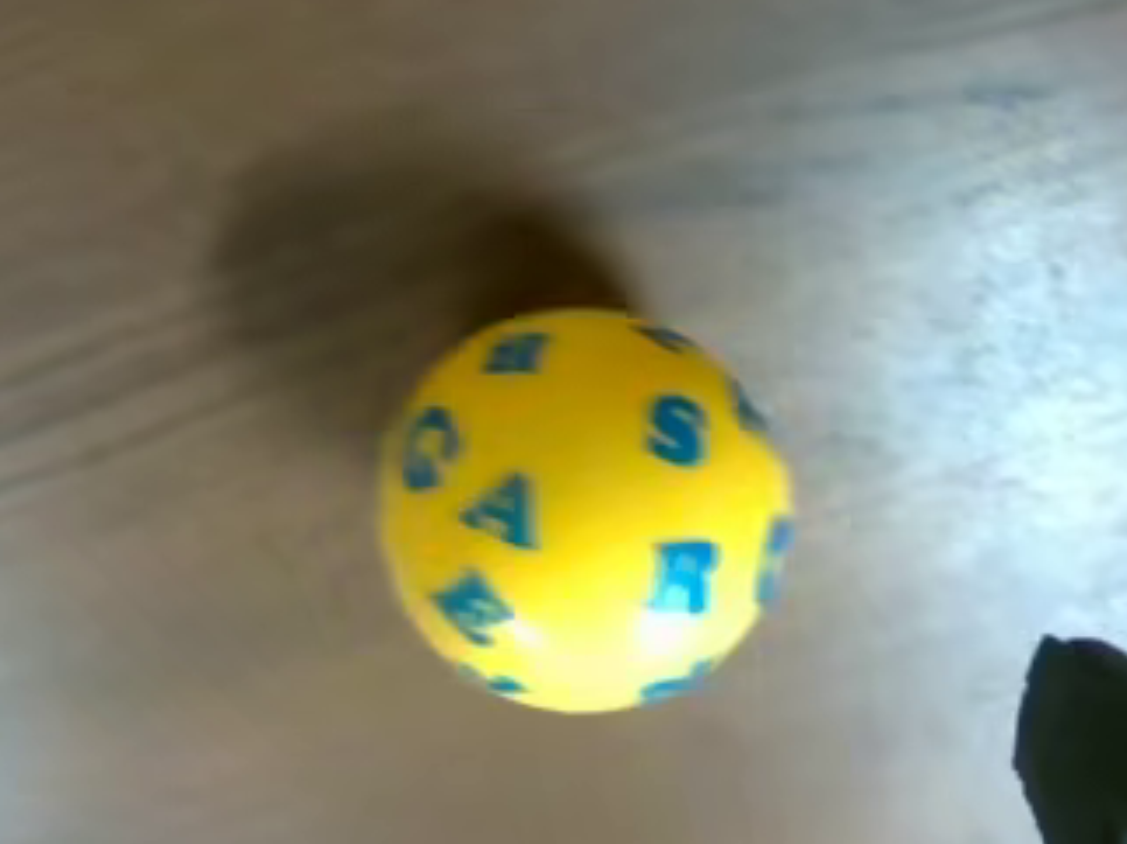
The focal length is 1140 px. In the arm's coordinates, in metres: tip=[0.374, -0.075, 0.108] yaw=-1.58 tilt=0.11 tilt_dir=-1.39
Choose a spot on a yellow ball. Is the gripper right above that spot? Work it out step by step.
Yellow ball: pixel (589, 516)
Going straight down, the gripper lands at: (439, 209)
Error right in the picture: about 0.017 m
Error up in the picture: about -0.024 m
Picture right, in the arm's axes = (cos(yaw), sin(yaw)) = (cos(-1.58), sin(-1.58)) = (-0.009, -1.000)
Picture up, in the arm's axes = (-sin(yaw), cos(yaw)) = (1.000, -0.009)
Move = error right * picture right + error up * picture up = 0.017 * (-0.009, -1.000) + (-0.024) * (1.000, -0.009) = (-0.024, -0.017) m
Goal = tip + move = (0.374, -0.075) + (-0.024, -0.017) = (0.350, -0.092) m
Distance to move = sqrt((-0.024)^2 + (-0.017)^2) = 0.029 m
Lined up (within 0.02 m)? 0.029 >= 0.02, so no
